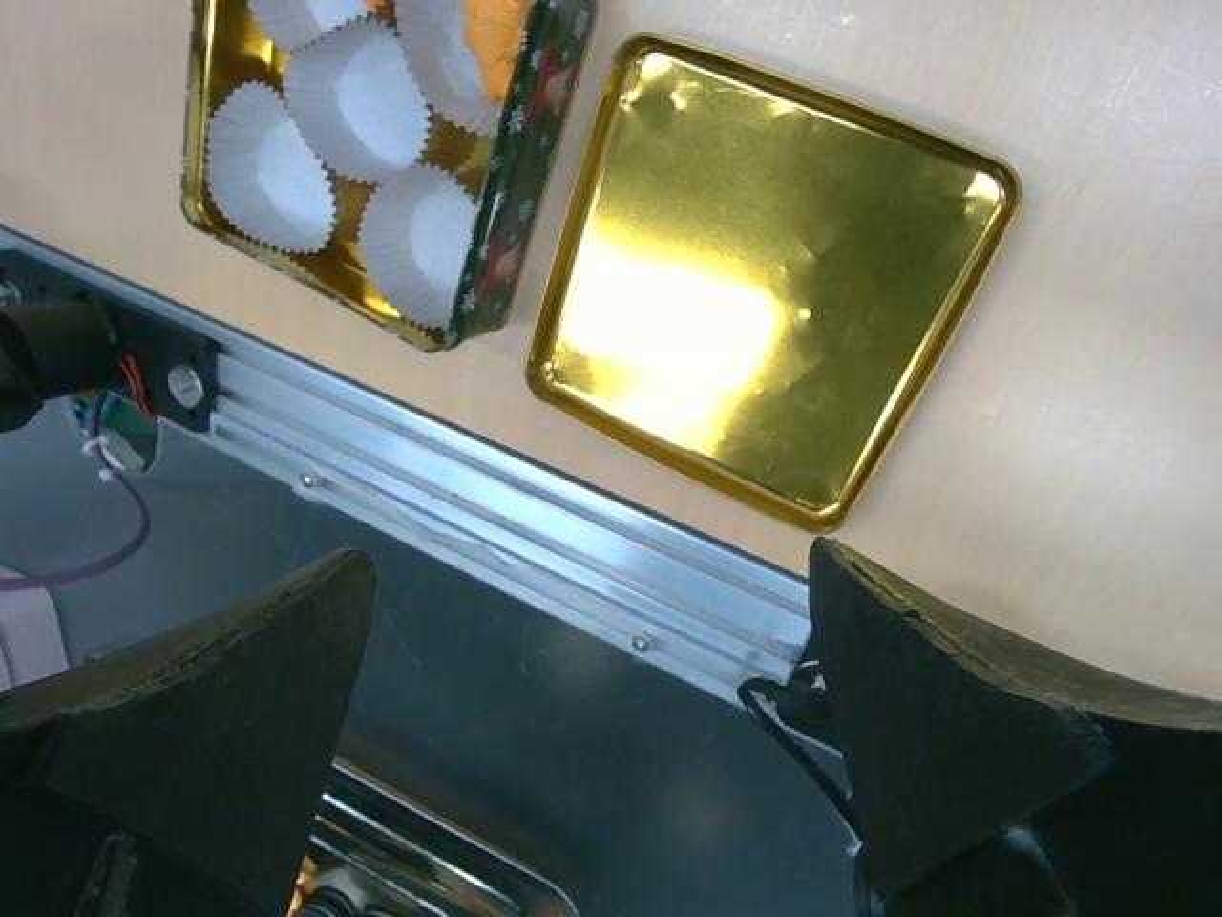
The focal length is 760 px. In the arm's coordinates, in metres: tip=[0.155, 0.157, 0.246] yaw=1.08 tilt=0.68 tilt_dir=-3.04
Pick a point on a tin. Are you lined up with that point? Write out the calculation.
Tin: pixel (516, 211)
Where the gripper would land if lowered straight down: (803, 360)
Offset right in the image ~ -0.128 m
Offset up in the image ~ 0.065 m
Image right, in the arm's axes = (cos(yaw), sin(yaw)) = (cos(1.08), sin(1.08)) = (0.471, 0.882)
Image up, in the arm's axes = (-sin(yaw), cos(yaw)) = (-0.882, 0.471)
Move = offset right * image right + offset up * image up = -0.128 * (0.471, 0.882) + 0.065 * (-0.882, 0.471) = (-0.118, -0.082) m
New position = tip + move = (0.155, 0.157) + (-0.118, -0.082) = (0.037, 0.075) m
Distance to move = sqrt((-0.118)**2 + (-0.082)**2) = 0.144 m
Lined up (within 0.02 m)? 0.144 >= 0.02, so no
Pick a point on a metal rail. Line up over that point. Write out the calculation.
Metal rail: pixel (478, 516)
Where the gripper would land if lowered straight down: (803, 360)
Offset right in the image ~ -0.184 m
Offset up in the image ~ -0.106 m
Image right, in the arm's axes = (cos(yaw), sin(yaw)) = (cos(1.08), sin(1.08)) = (0.471, 0.882)
Image up, in the arm's axes = (-sin(yaw), cos(yaw)) = (-0.882, 0.471)
Move = offset right * image right + offset up * image up = -0.184 * (0.471, 0.882) + (-0.106) * (-0.882, 0.471) = (0.007, -0.212) m
New position = tip + move = (0.155, 0.157) + (0.007, -0.212) = (0.162, -0.055) m
Distance to move = sqrt(0.007**2 + (-0.212)**2) = 0.212 m
Lined up to begin with (within 0.02 m)? 0.212 >= 0.02, so no
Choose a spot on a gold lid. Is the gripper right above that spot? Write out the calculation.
Gold lid: pixel (764, 287)
Where the gripper would land if lowered straight down: (803, 360)
Offset right in the image ~ -0.018 m
Offset up in the image ~ 0.032 m
Image right, in the arm's axes = (cos(yaw), sin(yaw)) = (cos(1.08), sin(1.08)) = (0.471, 0.882)
Image up, in the arm's axes = (-sin(yaw), cos(yaw)) = (-0.882, 0.471)
Move = offset right * image right + offset up * image up = -0.018 * (0.471, 0.882) + 0.032 * (-0.882, 0.471) = (-0.037, -0.001) m
New position = tip + move = (0.155, 0.157) + (-0.037, -0.001) = (0.118, 0.156) m
Distance to move = sqrt((-0.037)**2 + (-0.001)**2) = 0.037 m
Lined up (within 0.02 m)? 0.037 >= 0.02, so no
